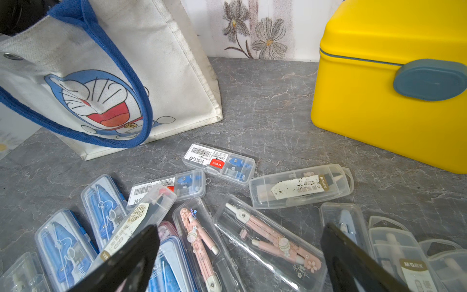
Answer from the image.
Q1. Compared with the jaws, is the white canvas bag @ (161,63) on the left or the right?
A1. left

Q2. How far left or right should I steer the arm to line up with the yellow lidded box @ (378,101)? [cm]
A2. right: 16.2

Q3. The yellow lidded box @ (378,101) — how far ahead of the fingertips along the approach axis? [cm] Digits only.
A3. 12.8

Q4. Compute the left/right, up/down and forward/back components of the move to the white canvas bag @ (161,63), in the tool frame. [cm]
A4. left: 11.2, then up: 7.6, then forward: 19.9

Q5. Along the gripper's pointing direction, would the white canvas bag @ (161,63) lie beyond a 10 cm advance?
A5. Yes

